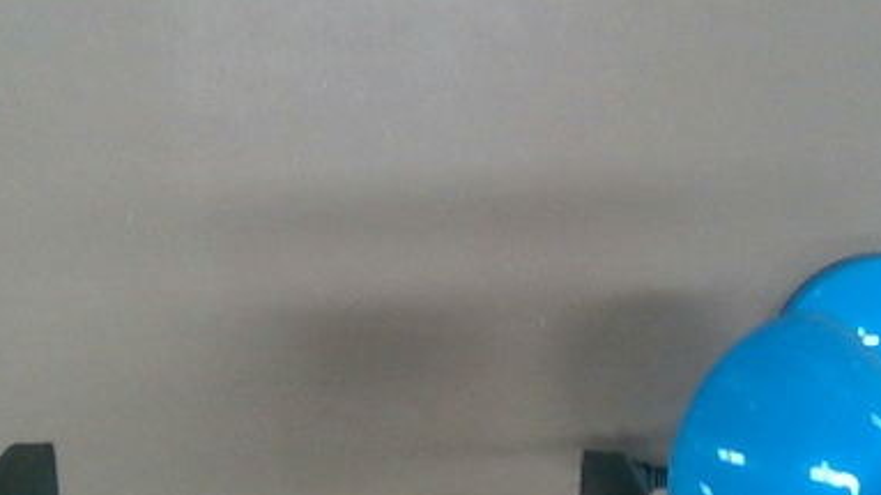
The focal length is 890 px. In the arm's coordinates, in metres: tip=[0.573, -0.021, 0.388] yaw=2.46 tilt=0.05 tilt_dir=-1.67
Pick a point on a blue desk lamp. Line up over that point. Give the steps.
Blue desk lamp: pixel (808, 475)
Where the gripper would land: (380, 194)
Error right in the picture ≈ 0.163 m
Error up in the picture ≈ -0.075 m
Picture right, in the arm's axes = (cos(yaw), sin(yaw)) = (cos(2.46), sin(2.46)) = (-0.777, 0.630)
Picture up, in the arm's axes = (-sin(yaw), cos(yaw)) = (-0.630, -0.777)
Move = error right * picture right + error up * picture up = 0.163 * (-0.777, 0.630) + (-0.075) * (-0.630, -0.777) = (-0.079, 0.161) m
Goal = tip + move = (0.573, -0.021) + (-0.079, 0.161) = (0.494, 0.140) m
Length of the move = sqrt((-0.079)^2 + 0.161^2) = 0.179 m
Lined up to begin with (within 0.02 m)? 0.179 >= 0.02, so no
